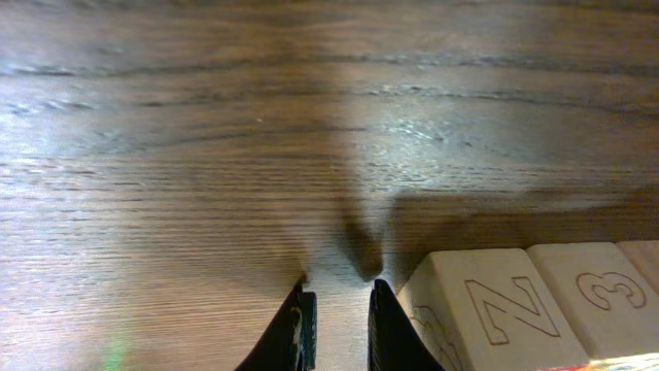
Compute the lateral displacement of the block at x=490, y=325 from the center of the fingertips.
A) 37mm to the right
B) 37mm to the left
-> A
